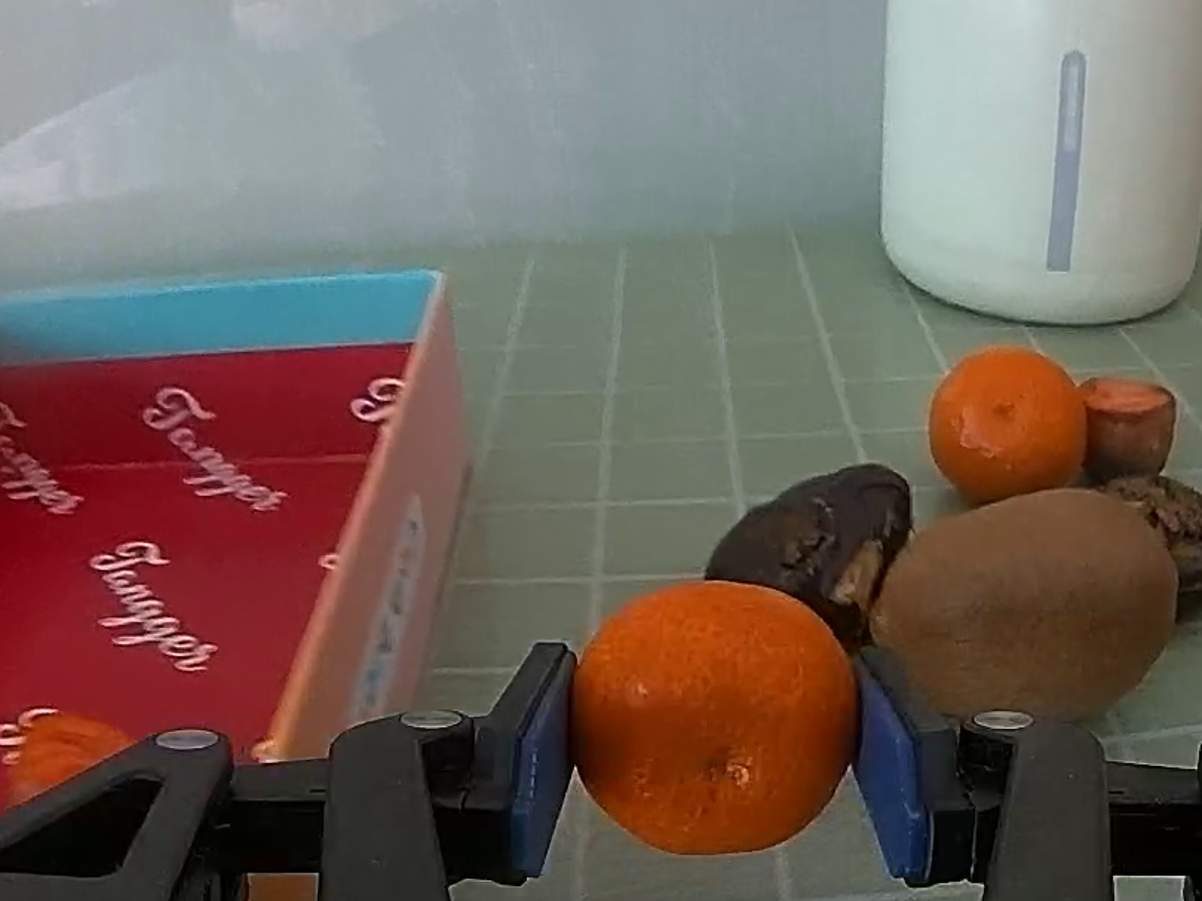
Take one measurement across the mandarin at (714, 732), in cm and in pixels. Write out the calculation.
Physical size ≈ 3.2 cm
Edge pixels: (714, 581), (714, 852)
Apparent size = 852 − 581 = 271 px
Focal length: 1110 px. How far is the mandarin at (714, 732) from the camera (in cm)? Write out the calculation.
Distance = focal length × physical size ÷ apparent size = 1110 × 3.2 ÷ 271 = 13.1 cm
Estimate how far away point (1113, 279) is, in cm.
36.7
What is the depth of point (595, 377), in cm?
35.5
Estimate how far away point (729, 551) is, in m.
0.239
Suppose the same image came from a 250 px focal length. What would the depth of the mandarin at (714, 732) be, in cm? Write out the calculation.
Distance = focal length × physical size ÷ apparent size = 250 × 3.2 ÷ 271 = 3.0 cm
